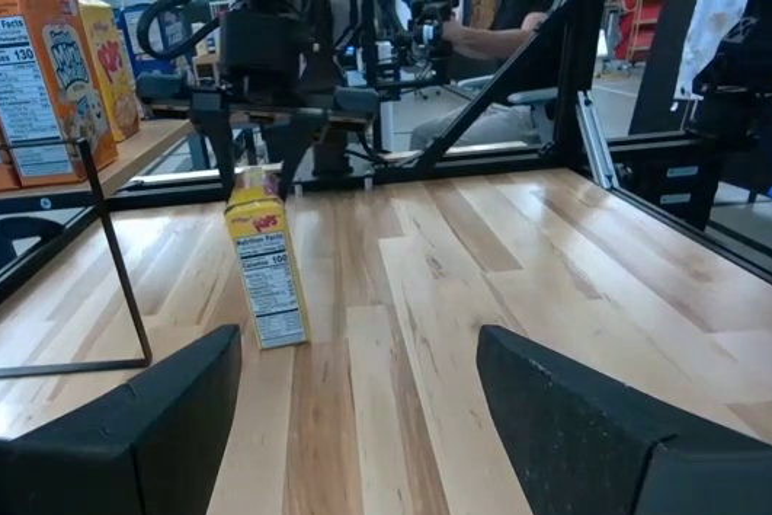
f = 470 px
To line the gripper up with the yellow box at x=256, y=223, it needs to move 6 cm left.
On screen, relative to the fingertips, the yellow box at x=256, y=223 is higher.
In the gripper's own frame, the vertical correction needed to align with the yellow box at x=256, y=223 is 3 cm down.
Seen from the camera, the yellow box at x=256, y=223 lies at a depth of 33 cm.
